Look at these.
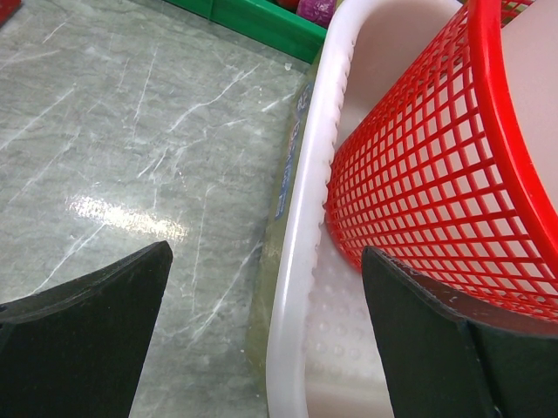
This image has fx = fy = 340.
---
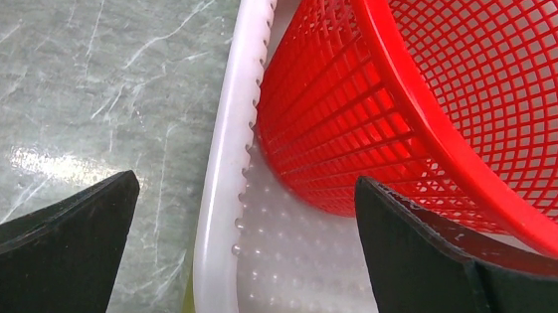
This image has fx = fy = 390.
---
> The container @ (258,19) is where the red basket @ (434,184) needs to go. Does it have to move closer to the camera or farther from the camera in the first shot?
farther
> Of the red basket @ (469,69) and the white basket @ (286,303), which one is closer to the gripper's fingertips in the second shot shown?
white basket
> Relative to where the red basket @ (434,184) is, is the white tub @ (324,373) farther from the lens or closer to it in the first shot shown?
farther
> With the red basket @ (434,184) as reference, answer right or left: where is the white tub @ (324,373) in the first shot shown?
left
